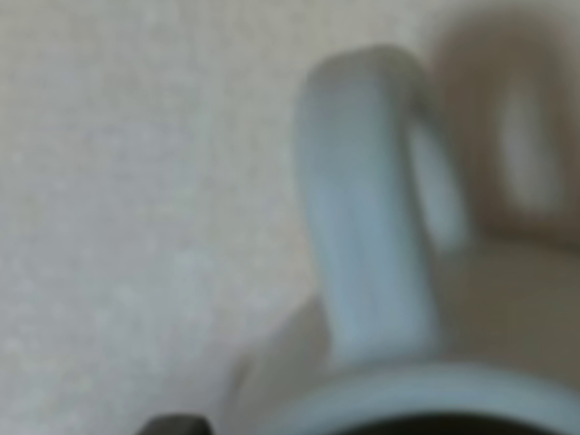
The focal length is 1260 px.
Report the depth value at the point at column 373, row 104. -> That's 9.2cm.
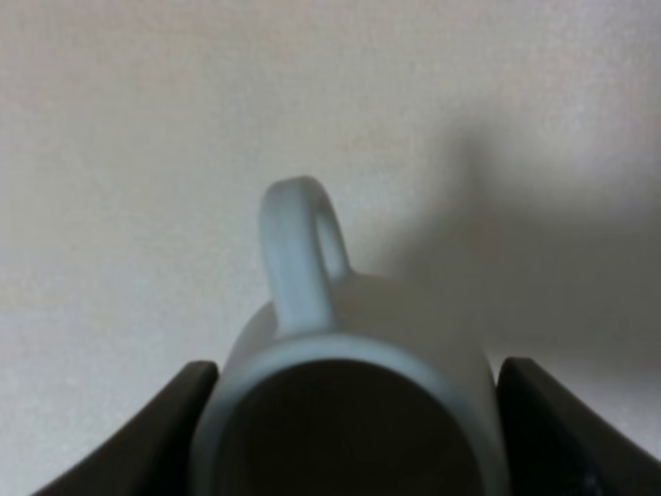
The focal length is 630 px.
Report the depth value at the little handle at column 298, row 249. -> That's 9.2cm.
